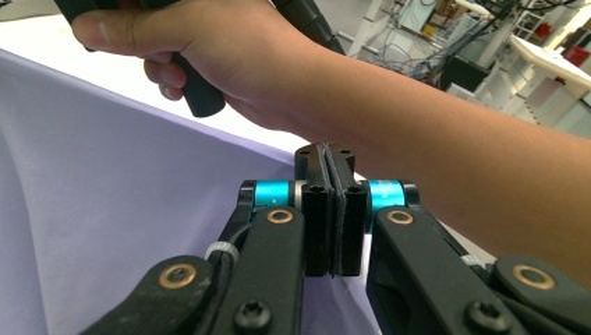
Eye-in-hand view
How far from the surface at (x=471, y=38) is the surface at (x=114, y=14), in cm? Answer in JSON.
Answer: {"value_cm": 345.5}
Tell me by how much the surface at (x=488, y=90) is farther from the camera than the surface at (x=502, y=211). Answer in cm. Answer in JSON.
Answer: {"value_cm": 305.4}
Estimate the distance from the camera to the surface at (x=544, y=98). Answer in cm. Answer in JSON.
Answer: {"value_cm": 324.0}
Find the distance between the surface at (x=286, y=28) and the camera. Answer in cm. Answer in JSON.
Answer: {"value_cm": 15.3}
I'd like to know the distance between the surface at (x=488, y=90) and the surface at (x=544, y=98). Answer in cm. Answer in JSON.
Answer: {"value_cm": 63.4}
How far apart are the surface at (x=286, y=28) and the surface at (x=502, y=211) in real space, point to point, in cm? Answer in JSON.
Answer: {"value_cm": 14.2}
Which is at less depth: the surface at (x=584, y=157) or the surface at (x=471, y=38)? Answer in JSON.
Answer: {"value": "surface at (x=584, y=157)"}
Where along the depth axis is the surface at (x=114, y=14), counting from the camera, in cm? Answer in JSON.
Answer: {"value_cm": 14.4}
